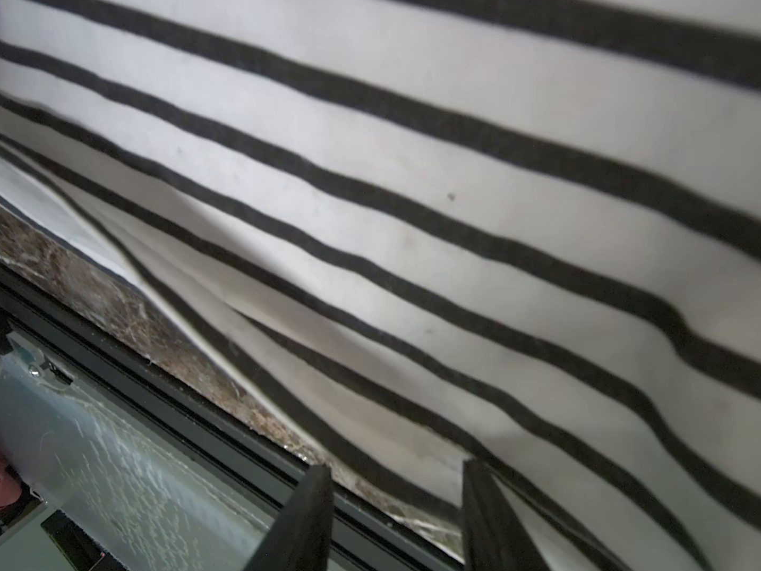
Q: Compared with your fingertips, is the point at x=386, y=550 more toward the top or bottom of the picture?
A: Bottom.
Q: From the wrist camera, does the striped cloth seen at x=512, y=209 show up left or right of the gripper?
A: Right.
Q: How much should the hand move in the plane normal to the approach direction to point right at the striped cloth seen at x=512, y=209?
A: Right 22 mm, then up 68 mm.
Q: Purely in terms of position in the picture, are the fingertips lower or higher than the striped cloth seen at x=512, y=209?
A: Lower.
